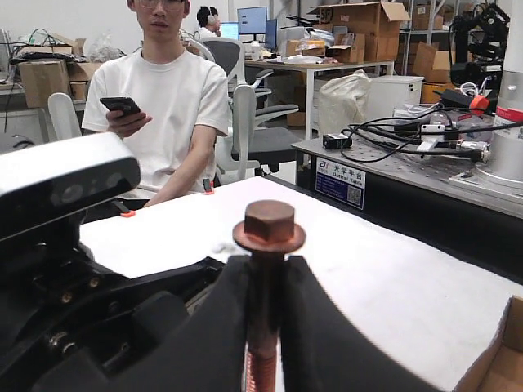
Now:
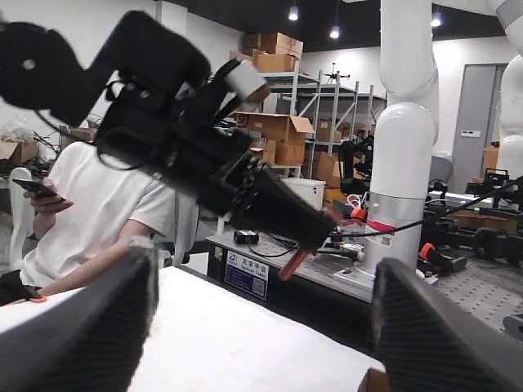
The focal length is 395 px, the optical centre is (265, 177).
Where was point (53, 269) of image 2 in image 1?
[147, 183]
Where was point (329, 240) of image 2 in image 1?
[442, 138]
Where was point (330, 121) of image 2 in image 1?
[429, 4]
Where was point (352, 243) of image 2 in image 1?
[473, 141]
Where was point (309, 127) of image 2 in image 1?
[404, 14]
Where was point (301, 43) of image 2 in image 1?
out of view
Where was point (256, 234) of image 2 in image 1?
[348, 137]
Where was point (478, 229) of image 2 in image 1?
out of view
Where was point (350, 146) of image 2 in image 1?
[464, 22]
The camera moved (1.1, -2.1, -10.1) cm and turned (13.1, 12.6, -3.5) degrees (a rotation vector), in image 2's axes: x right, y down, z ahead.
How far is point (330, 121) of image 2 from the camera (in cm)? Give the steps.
In image 1: (429, 4)
Lens distortion: small
With the camera's turn undone = (429, 4) rotated by (-13.1, -12.6, 3.5) degrees = (333, 117)
Disparity in y = 117 - 121 = -4 px, too small to triangulate
Depth by eye ≈ 532.2 cm
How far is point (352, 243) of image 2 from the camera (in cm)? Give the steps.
In image 1: (473, 141)
Lens distortion: small
With the camera's turn undone = (473, 141) rotated by (-13.1, -12.6, 3.5) degrees = (372, 241)
Disparity in x = 372 - 352 = 20 px
Pixels from centre = 372 - 265 = 107 px
Depth = (focal length * move right - pixels from centre * move ahead) / disparity = (395 * 1.1 - 107 * (-10.1)) / 20 = (434.5 - (-1080.7)) / 20 = 1515.2 / 20 = 75.8 cm
